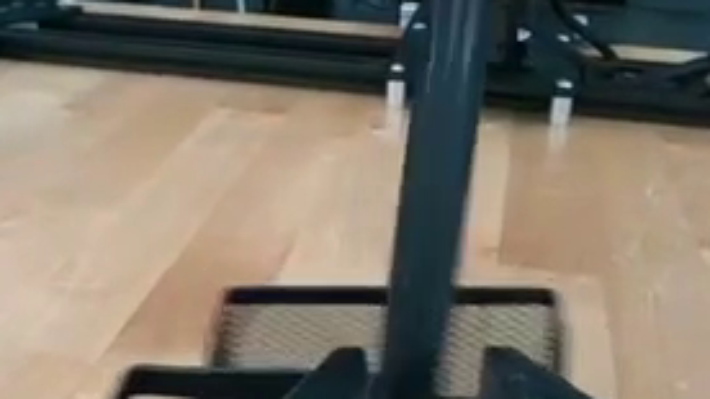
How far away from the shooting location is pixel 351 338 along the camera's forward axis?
32.4cm

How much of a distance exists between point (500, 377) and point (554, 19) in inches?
23.18

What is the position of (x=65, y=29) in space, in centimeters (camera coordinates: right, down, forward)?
(-22.4, -13.0, 64.5)

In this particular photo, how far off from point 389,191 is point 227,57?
21.4 cm

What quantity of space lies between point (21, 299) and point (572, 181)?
0.295m

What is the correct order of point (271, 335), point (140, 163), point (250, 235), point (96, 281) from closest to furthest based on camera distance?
1. point (271, 335)
2. point (96, 281)
3. point (250, 235)
4. point (140, 163)

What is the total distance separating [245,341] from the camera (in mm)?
321

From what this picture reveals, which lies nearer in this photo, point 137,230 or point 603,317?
point 603,317

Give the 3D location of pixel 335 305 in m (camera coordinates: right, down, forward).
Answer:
(-0.008, 0.044, 0.344)

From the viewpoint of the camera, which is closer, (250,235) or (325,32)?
(250,235)

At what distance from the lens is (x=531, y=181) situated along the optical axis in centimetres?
46.8

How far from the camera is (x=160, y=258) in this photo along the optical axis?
1.239 ft

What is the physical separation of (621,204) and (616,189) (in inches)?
0.75

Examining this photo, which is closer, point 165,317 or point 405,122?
point 165,317

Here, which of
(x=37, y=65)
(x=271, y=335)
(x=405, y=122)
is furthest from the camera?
(x=37, y=65)

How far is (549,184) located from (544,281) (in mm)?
109

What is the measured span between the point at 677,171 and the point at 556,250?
0.137 meters

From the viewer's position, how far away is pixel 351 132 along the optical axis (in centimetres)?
52.6

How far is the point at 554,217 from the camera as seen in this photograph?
43.0 cm

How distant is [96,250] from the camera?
0.380m

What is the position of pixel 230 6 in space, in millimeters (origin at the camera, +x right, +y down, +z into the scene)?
(-140, -214, 939)

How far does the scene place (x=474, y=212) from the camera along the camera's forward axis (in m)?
0.432

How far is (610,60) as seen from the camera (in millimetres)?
588
